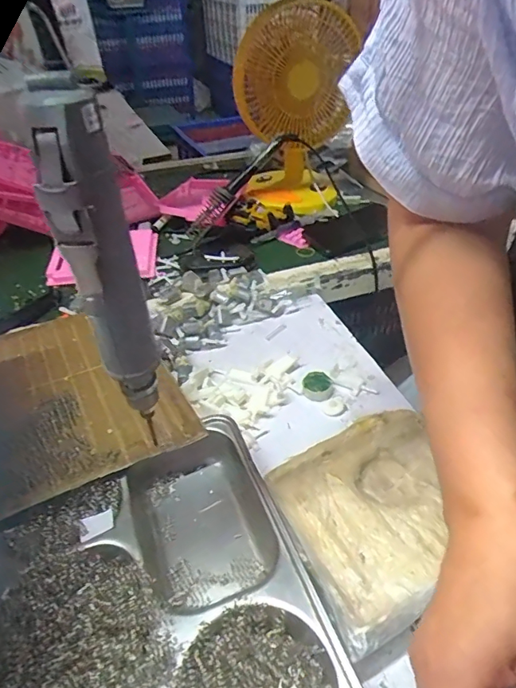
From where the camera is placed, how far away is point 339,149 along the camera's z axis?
1074mm

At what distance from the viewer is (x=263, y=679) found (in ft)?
1.010

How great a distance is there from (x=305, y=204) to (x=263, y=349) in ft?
1.331

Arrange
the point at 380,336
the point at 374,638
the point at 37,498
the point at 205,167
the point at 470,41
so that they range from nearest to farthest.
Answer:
the point at 470,41 → the point at 374,638 → the point at 37,498 → the point at 205,167 → the point at 380,336

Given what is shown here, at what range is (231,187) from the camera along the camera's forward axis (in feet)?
2.428

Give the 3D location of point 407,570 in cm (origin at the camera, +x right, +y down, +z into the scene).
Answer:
(11.2, 17.0, 37.1)

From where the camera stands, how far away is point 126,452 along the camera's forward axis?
17.34 inches

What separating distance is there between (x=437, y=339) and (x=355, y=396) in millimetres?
244

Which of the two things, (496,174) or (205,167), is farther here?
(205,167)

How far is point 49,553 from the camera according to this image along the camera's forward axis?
0.375m

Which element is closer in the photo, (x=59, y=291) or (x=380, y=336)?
(x=59, y=291)

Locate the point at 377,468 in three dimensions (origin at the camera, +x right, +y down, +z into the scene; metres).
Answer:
(0.111, 0.115, 0.458)

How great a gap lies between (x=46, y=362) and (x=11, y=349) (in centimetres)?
6.7

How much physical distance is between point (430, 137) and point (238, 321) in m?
0.417

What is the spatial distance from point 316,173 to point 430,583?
2.764 ft

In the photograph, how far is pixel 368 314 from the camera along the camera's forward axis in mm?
1305

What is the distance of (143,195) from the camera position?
1047 mm

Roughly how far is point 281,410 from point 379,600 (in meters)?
0.226

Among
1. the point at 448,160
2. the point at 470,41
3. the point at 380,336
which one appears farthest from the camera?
the point at 380,336

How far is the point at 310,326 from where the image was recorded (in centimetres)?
66.0

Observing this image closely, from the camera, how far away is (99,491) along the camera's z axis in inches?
16.59

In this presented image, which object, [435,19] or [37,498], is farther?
[37,498]

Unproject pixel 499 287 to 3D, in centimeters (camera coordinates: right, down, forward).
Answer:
(15.9, -3.7, 32.7)
